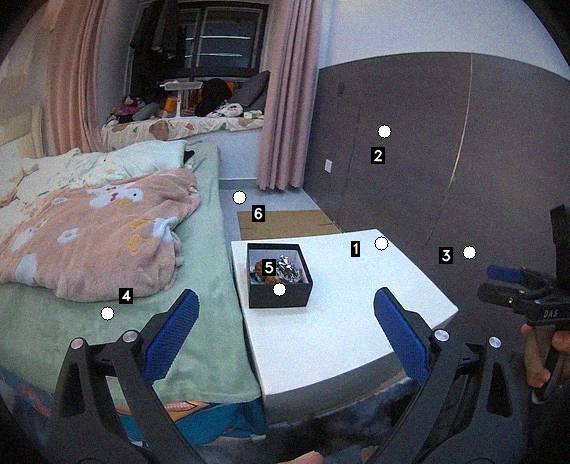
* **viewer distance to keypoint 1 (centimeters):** 60
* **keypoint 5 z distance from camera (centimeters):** 35
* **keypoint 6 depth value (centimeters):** 185
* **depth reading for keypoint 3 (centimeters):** 61
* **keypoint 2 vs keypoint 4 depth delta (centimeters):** 75
